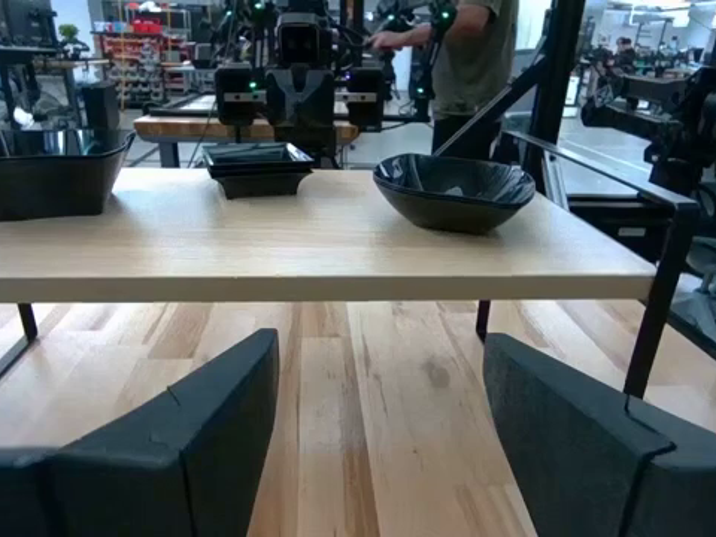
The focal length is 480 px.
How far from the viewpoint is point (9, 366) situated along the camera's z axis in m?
0.360

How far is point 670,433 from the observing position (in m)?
0.065

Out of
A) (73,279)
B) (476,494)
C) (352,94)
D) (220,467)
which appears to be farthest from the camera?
(352,94)

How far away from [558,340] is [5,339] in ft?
1.556

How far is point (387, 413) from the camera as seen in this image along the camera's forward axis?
344 millimetres

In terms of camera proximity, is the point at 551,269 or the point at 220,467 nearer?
the point at 220,467

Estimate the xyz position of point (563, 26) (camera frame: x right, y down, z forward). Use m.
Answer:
(0.299, -0.354, 0.710)

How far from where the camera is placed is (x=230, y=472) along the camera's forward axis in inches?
2.82

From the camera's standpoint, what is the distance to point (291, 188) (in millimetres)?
313

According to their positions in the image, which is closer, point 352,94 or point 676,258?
point 676,258

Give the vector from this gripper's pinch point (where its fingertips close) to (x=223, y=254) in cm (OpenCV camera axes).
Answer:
(-7.1, -2.7, 11.6)

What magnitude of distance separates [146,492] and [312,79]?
51.4 centimetres

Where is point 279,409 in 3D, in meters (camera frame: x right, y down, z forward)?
(-0.055, 0.098, 0.335)

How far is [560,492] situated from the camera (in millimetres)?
78

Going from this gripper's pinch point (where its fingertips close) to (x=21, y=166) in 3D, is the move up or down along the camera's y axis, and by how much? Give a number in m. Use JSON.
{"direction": "up", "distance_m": 0.071}

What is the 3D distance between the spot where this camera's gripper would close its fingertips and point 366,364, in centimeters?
29.0

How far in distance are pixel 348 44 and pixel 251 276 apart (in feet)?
1.471

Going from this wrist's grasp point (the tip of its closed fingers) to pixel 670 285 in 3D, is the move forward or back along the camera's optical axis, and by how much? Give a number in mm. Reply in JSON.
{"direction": "forward", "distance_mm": 119}

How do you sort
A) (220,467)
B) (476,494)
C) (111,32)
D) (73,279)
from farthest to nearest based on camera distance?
(111,32), (476,494), (73,279), (220,467)

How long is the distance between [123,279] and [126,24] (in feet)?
9.174

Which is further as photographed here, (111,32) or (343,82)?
(111,32)

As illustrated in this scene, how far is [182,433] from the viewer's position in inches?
2.36

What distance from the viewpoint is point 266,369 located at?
89 millimetres

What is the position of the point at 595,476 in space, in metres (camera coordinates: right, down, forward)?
(0.034, 0.030, 0.069)

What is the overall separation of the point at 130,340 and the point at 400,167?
0.263 m

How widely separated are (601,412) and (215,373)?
2.35 inches

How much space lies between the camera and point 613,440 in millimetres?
65
